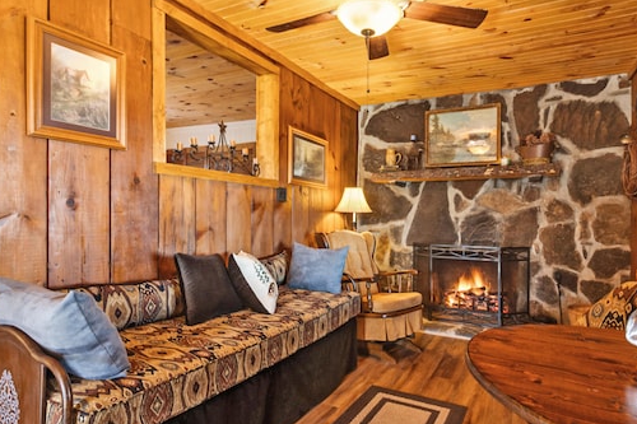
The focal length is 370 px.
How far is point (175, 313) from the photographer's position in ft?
7.47

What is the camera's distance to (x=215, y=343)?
71.6 inches

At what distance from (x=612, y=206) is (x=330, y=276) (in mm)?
2802

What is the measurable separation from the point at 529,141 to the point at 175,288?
11.2ft

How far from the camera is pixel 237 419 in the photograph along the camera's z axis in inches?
72.4

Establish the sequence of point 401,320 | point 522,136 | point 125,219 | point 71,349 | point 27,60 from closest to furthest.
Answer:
1. point 71,349
2. point 27,60
3. point 125,219
4. point 401,320
5. point 522,136

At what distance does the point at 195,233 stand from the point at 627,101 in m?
4.03

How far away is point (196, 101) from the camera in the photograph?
4873 millimetres

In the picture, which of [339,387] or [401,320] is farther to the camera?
[401,320]

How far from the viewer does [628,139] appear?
2.85 metres

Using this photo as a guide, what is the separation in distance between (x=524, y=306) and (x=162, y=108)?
3768mm

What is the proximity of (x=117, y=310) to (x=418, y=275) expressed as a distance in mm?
3131

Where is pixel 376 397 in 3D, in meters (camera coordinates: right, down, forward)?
(0.39, 1.23, 2.41)

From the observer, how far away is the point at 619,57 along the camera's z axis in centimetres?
303

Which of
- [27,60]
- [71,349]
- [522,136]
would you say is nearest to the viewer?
[71,349]

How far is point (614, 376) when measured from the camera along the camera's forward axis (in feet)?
3.07

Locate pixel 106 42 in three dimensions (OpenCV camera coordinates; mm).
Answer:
(-1131, -910, 2132)

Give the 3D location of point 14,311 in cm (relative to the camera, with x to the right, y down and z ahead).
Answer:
(-106, 35, 140)

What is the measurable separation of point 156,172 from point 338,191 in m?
2.34

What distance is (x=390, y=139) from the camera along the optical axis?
180 inches

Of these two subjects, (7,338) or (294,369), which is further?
(294,369)

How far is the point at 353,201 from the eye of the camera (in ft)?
13.5
